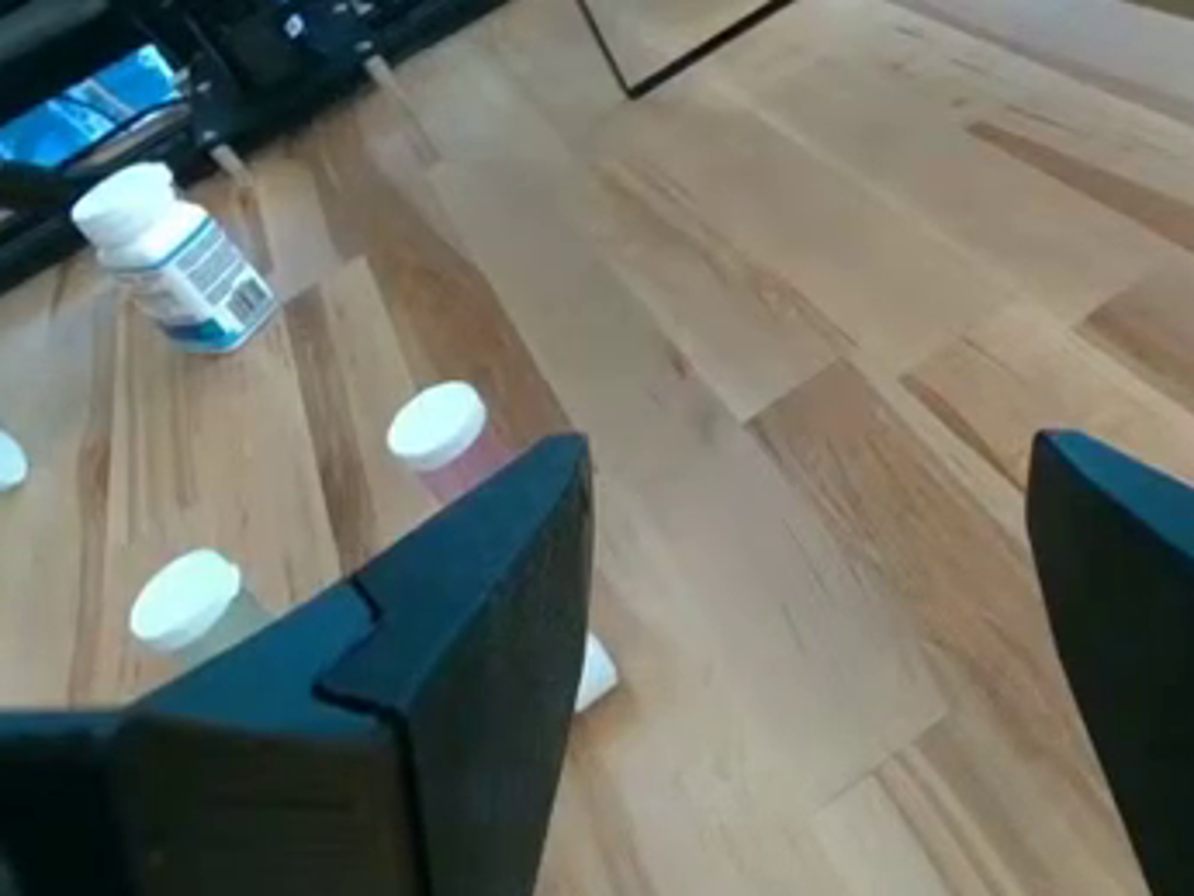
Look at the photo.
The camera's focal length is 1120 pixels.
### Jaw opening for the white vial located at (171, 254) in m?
Approximately 0.047 m.

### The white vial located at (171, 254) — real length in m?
About 0.090 m, I think.

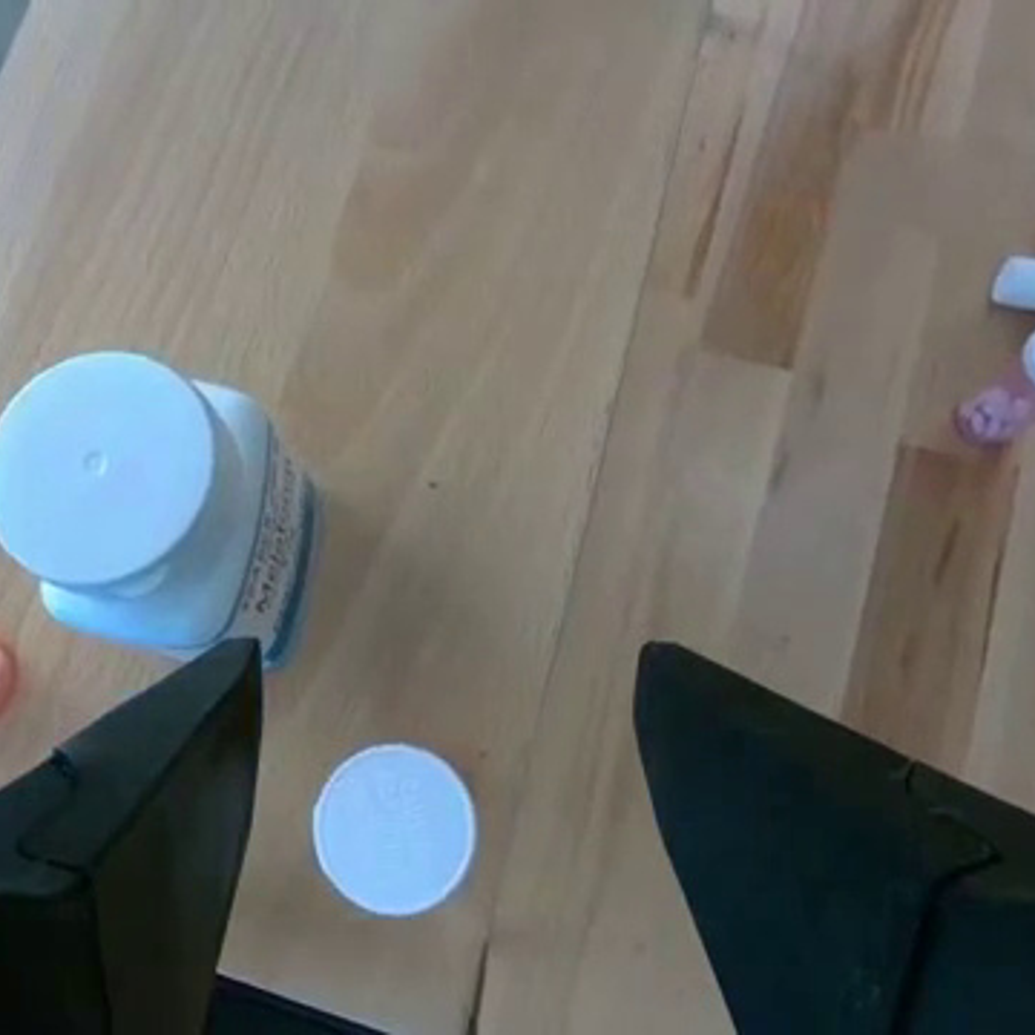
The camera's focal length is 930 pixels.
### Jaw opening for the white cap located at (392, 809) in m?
Approximately 0.026 m.

